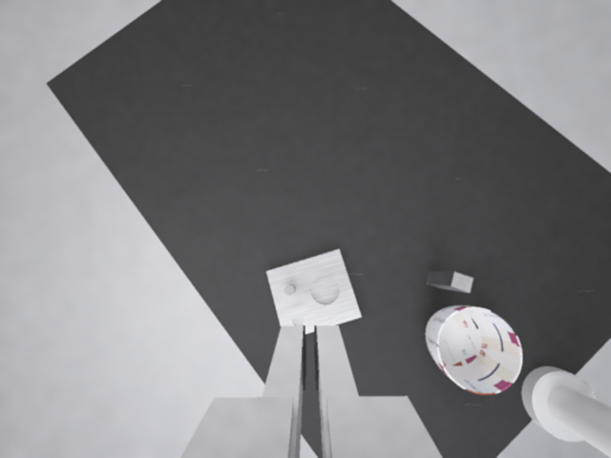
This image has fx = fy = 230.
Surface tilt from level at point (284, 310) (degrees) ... 0
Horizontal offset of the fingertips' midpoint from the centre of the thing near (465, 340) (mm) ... 226
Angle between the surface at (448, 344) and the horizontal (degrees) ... 0
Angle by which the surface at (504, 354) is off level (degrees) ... 83
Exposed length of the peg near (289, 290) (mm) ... 24
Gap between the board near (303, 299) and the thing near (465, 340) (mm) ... 97
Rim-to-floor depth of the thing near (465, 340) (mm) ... 57
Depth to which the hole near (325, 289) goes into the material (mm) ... 9
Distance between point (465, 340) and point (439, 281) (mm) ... 109
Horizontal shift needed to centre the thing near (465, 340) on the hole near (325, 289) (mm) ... 214
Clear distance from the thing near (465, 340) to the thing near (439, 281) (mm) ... 21
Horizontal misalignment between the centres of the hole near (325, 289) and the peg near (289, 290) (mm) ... 56
